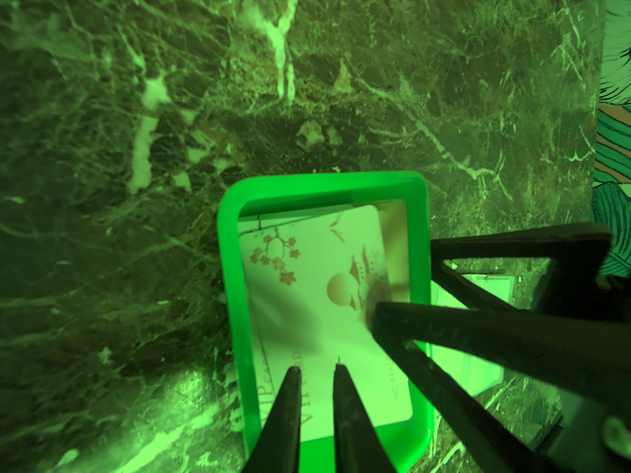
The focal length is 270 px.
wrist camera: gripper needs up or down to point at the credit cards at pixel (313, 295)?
up
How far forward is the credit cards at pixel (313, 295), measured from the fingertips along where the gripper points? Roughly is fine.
approx. 2 cm
